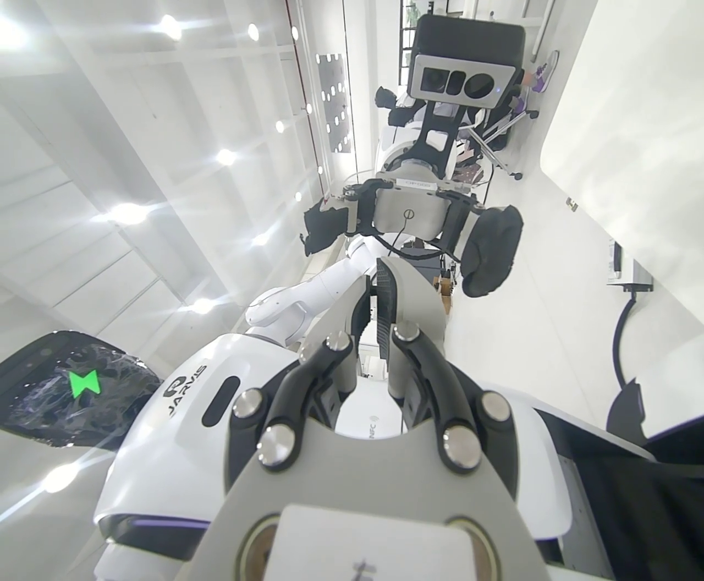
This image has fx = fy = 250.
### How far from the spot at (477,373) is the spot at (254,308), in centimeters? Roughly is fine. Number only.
287

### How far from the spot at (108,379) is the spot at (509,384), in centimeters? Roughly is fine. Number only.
242

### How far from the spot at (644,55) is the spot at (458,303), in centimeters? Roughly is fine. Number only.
396

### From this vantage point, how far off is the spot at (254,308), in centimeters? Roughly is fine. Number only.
57

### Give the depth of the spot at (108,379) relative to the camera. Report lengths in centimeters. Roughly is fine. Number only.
44

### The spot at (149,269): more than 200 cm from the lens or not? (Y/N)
Y.

